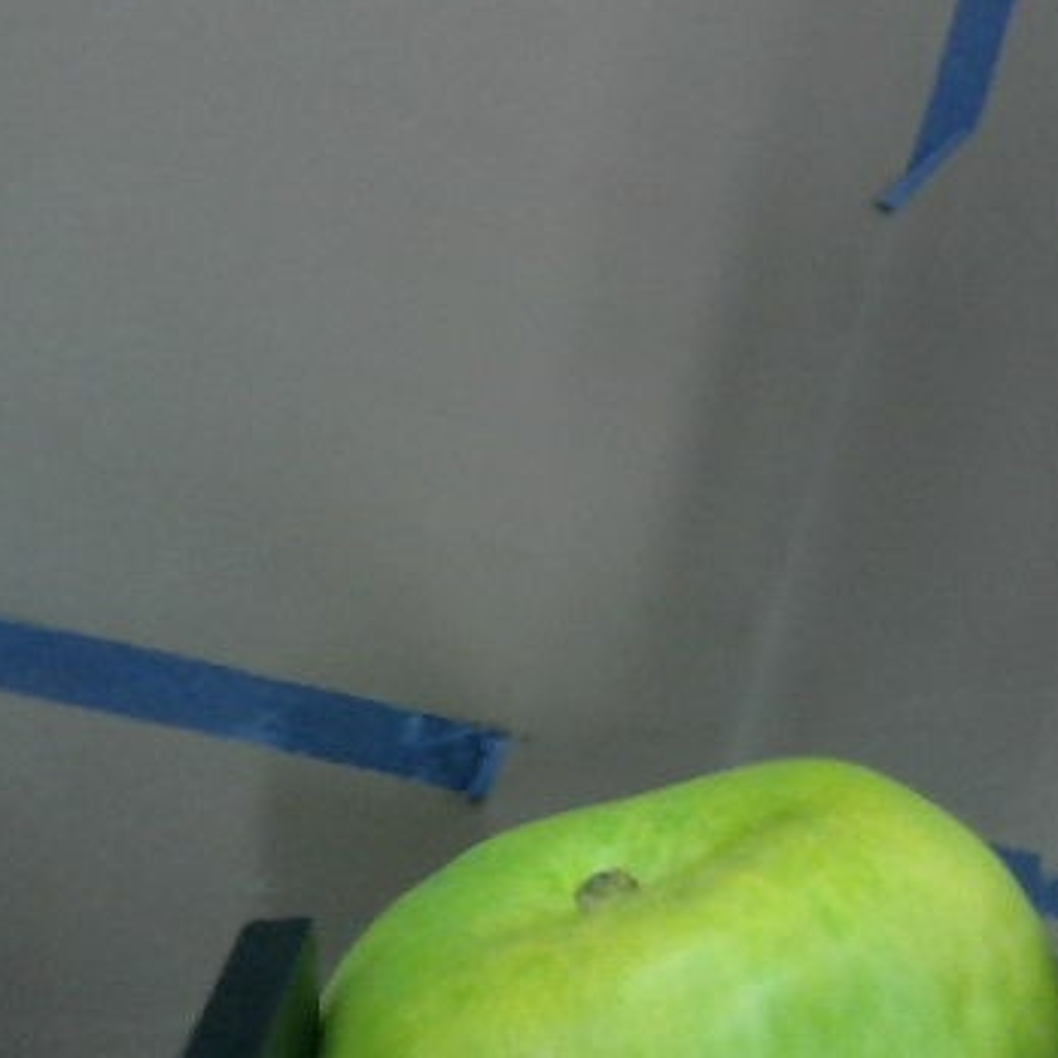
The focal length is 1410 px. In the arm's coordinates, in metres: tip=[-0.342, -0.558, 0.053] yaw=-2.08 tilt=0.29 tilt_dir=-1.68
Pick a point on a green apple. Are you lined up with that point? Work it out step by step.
Green apple: pixel (773, 968)
Where the gripper would land: (686, 960)
Gap right in the picture ≈ -0.005 m (as if seen from straight overhead; perspective puts the point's pixel right of the landing spot)
Gap up in the picture ≈ 0.012 m
Picture right, in the arm's axes = (cos(yaw), sin(yaw)) = (cos(-2.08), sin(-2.08)) = (-0.487, -0.873)
Picture up, in the arm's axes = (-sin(yaw), cos(yaw)) = (0.873, -0.487)
Move = gap right * picture right + gap up * picture up = -0.005 * (-0.487, -0.873) + 0.012 * (0.873, -0.487) = (0.013, -0.001) m
Target = tip + move = (-0.342, -0.558) + (0.013, -0.001) = (-0.329, -0.559) m
Distance to move = sqrt(0.013^2 + (-0.001)^2) = 0.013 m
Lined up (within 0.02 m)? 0.013 < 0.02, so yes
